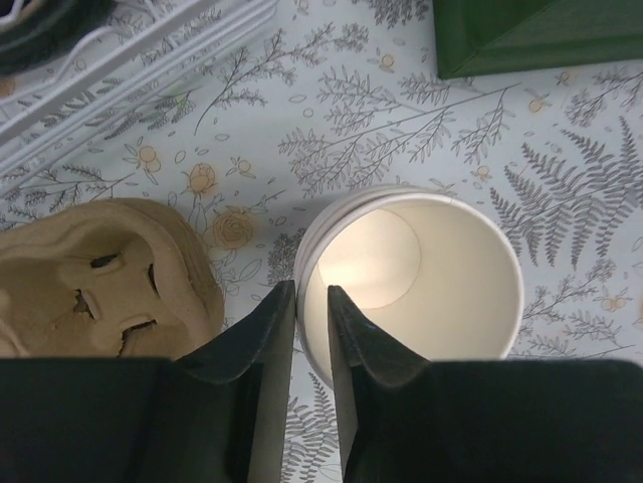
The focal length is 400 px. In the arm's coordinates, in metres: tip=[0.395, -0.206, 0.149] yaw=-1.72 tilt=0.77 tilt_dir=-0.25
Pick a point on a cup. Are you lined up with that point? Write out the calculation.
Cup: at (429, 269)
Going straight down, the gripper lands at: (310, 292)
Error right in the picture ≈ 0.070 m
Error up in the picture ≈ -0.003 m
Picture right, in the arm's axes = (cos(yaw), sin(yaw)) = (cos(-1.72), sin(-1.72)) = (-0.149, -0.989)
Picture up, in the arm's axes = (-sin(yaw), cos(yaw)) = (0.989, -0.149)
Move = error right * picture right + error up * picture up = 0.070 * (-0.149, -0.989) + (-0.003) * (0.989, -0.149) = (-0.013, -0.069) m
Target = tip + move = (0.395, -0.206) + (-0.013, -0.069) = (0.382, -0.275) m
Distance to move = sqrt((-0.013)^2 + (-0.069)^2) = 0.070 m
Lined up (within 0.02 m)? 0.070 >= 0.02, so no
